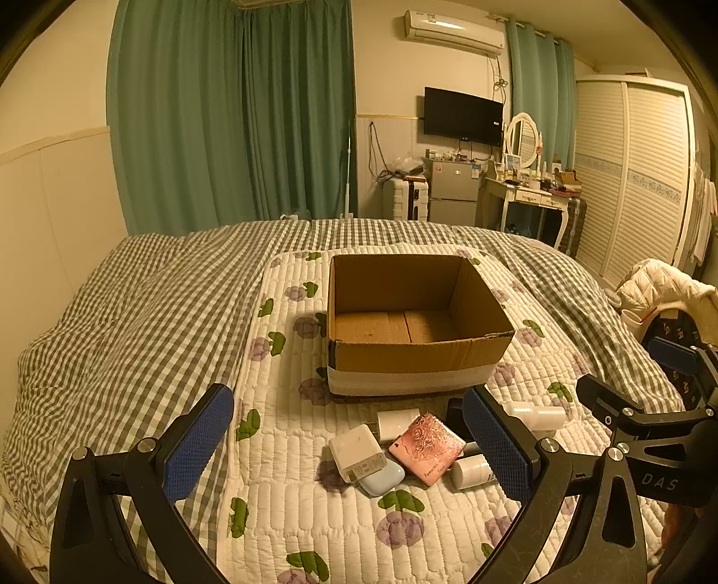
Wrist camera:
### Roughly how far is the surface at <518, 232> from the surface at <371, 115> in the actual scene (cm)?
approximately 164.2 centimeters

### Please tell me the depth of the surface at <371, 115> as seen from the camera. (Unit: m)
approximately 1.912 meters

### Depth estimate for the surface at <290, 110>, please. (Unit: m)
approximately 1.898 meters

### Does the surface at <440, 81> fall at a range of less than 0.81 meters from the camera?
no

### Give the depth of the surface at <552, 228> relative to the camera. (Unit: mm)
approximately 2043 millimeters

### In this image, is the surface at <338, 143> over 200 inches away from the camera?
no

